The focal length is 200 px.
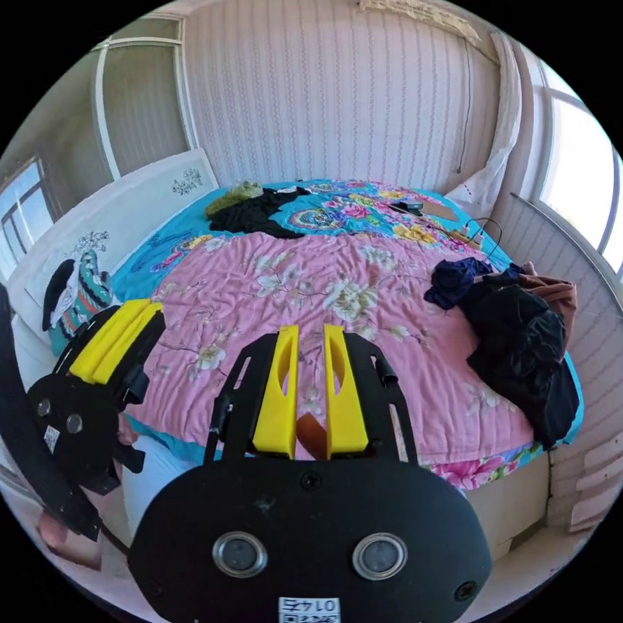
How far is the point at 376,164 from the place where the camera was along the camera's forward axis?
1728 mm

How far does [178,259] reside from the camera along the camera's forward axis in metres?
1.00

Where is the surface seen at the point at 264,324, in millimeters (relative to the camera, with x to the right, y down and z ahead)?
(-155, 41, 632)

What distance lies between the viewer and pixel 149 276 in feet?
3.05

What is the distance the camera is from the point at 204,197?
5.889 feet

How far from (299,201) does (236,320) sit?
3.944ft

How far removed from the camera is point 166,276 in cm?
88.6

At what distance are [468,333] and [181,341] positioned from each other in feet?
3.31

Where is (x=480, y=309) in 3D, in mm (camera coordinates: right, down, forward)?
(579, -20, 530)

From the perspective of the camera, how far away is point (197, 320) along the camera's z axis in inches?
25.55

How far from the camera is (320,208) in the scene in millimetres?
1320

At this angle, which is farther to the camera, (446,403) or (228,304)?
(228,304)

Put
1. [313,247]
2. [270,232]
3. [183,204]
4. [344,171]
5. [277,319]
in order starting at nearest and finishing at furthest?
[277,319]
[313,247]
[270,232]
[183,204]
[344,171]

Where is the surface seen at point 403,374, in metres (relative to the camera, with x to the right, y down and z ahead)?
(0.251, 0.166, 0.483)

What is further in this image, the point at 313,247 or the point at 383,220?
the point at 383,220

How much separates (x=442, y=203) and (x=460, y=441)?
203.4 centimetres

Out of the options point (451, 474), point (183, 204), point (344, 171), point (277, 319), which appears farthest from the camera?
point (344, 171)

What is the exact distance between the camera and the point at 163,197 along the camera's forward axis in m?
1.31

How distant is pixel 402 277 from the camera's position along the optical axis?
0.75m

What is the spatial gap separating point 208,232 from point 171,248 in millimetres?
283

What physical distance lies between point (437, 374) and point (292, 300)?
20.96 inches

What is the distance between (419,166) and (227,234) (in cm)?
208.8

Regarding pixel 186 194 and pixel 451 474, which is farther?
pixel 186 194
